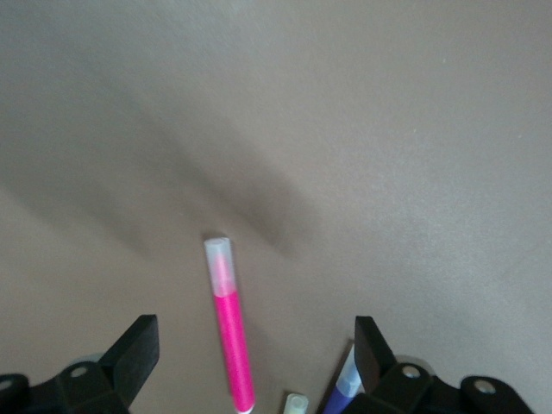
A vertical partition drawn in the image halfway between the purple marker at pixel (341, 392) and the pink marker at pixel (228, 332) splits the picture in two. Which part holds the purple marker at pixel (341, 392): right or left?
Right.
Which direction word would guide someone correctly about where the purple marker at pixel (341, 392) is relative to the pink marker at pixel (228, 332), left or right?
Right.
